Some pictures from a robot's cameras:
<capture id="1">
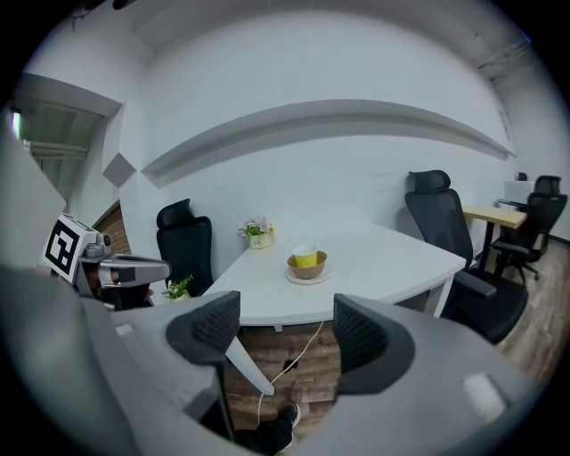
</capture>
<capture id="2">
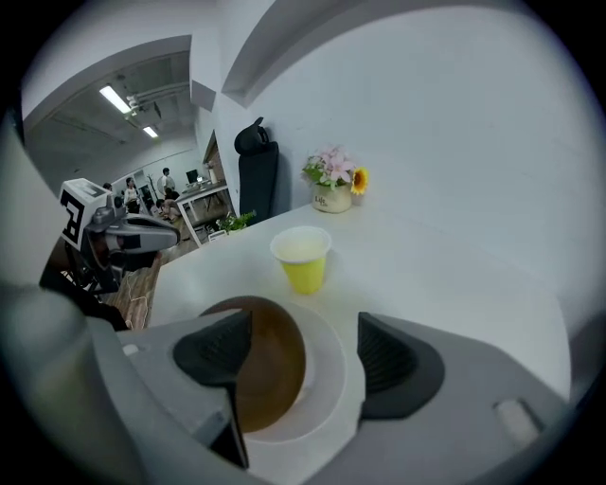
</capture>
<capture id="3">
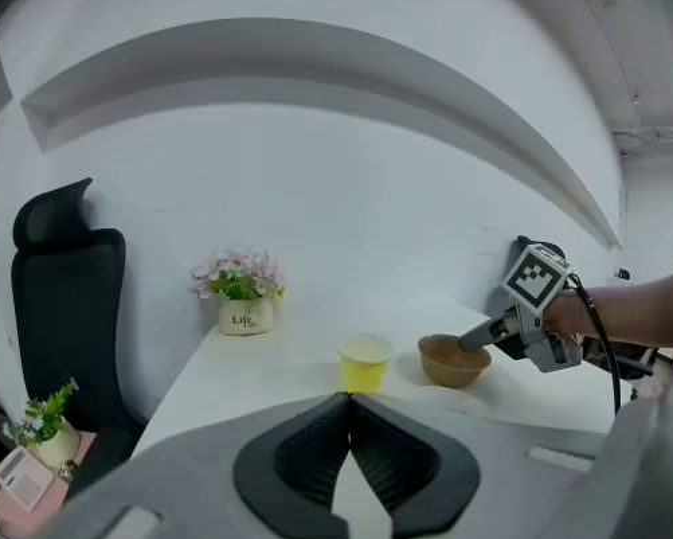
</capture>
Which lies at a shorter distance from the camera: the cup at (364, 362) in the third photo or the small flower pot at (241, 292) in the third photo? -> the cup
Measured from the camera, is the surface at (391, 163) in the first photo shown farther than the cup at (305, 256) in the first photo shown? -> yep
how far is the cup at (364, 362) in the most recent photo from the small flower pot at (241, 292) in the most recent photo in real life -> 296 millimetres
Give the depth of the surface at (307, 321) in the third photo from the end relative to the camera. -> 245 millimetres
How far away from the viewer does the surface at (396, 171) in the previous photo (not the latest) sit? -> 316 millimetres
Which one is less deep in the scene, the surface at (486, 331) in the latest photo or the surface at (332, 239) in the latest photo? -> the surface at (486, 331) in the latest photo
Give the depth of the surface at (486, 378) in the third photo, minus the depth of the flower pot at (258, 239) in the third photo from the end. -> -472 millimetres
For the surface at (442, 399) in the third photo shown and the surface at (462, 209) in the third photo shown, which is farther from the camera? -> the surface at (462, 209) in the third photo shown
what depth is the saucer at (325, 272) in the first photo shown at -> 369 millimetres
